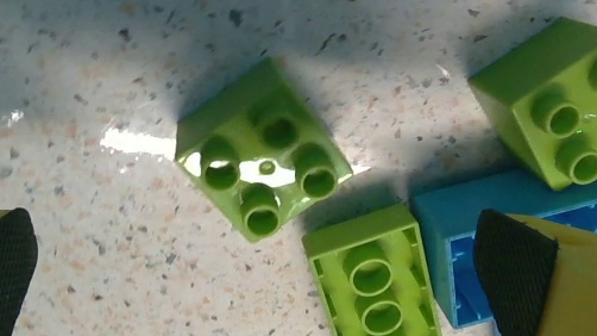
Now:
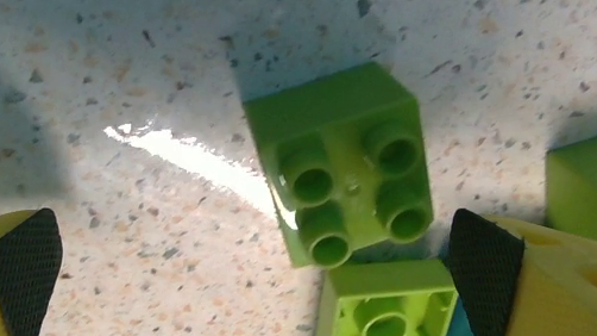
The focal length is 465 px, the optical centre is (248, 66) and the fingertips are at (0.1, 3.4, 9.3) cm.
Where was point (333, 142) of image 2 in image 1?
[234, 136]
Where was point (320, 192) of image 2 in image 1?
[231, 178]
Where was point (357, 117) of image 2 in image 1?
[242, 112]
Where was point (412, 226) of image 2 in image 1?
[323, 185]
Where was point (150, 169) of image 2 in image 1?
[125, 197]
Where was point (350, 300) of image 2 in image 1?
[322, 258]
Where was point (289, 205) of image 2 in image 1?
[214, 196]
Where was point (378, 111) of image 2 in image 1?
[254, 102]
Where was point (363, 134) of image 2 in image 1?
[253, 123]
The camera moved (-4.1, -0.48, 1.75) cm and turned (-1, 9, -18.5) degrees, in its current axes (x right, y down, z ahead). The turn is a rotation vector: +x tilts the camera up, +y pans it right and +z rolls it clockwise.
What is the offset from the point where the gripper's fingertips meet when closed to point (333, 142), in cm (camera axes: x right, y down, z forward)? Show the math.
In image 1: (234, 136)
Lens distortion: small
Without the rotation = (234, 136) rotated by (1, -9, 18.5) degrees = (141, 109)
Parallax in x = 141 - 333 = -192 px
Pixels from centre = 141 - 248 = -107 px
Depth = (focal length * move right - pixels from centre * move ahead) / parallax = (465 * (-4.1) - (-107) * 1.75) / (-192) = (-1906.5 - (-187.25)) / (-192) = -1719.25 / (-192) = 9.0 cm
Right of the camera = (x - centre x) * depth / focal length = (333 - 248) * 9.0 / 465 = 1.6 cm
Down from the camera = (y - centre y) * depth / focal length = (142 - 66) * 9.0 / 465 = 1.5 cm
Offset = (right, down, depth) - fingertips = (1.6, 1.5, 9.0) - (0.1, 3.4, 9.3) = (1.5, -1.9, -0.3) cm
Would the fingertips close on that exact spot? no
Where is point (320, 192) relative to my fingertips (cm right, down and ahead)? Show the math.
In image 1: (231, 178)
Lens distortion: small
Without the rotation = (231, 178) rotated by (1, -9, 18.5) degrees = (124, 149)
Parallax in x = 124 - 320 = -196 px
Pixels from centre = 124 - 248 = -124 px
Depth = (focal length * move right - pixels from centre * move ahead) / parallax = (465 * (-4.1) - (-124) * 1.75) / (-196) = (-1906.5 - (-217)) / (-196) = -1689.5 / (-196) = 8.6 cm
Right of the camera = (x - centre x) * depth / focal length = (320 - 248) * 8.6 / 465 = 1.3 cm
Down from the camera = (y - centre y) * depth / focal length = (192 - 66) * 8.6 / 465 = 2.3 cm
Offset = (right, down, depth) - fingertips = (1.3, 2.3, 8.6) - (0.1, 3.4, 9.3) = (1.2, -1.1, -0.7) cm
Would the fingertips close on that exact spot? maybe
